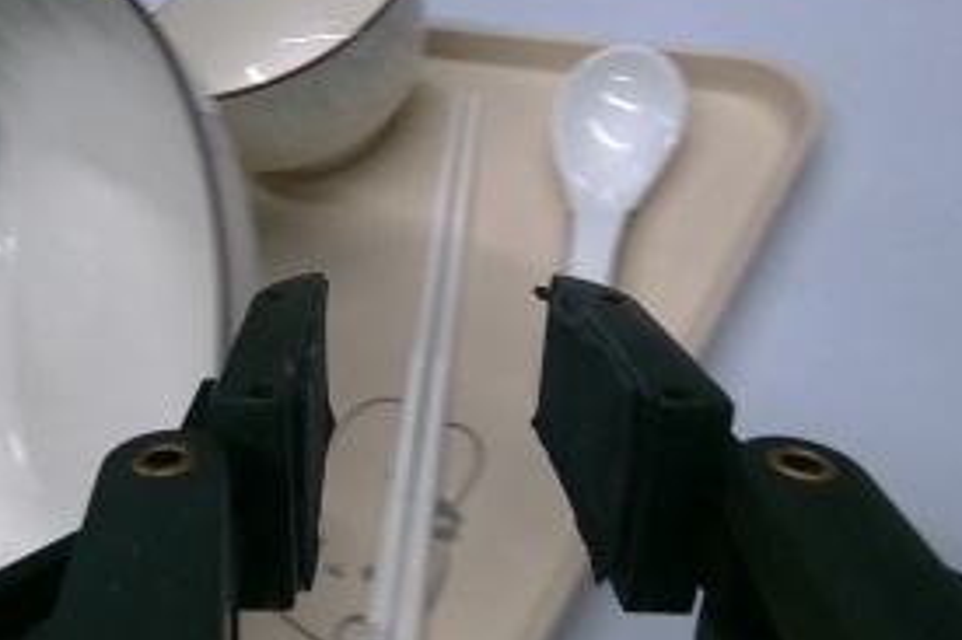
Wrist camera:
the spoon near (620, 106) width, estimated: 4 cm
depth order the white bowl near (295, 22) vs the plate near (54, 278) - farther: the white bowl
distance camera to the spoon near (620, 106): 26 cm
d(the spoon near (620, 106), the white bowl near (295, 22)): 16 cm
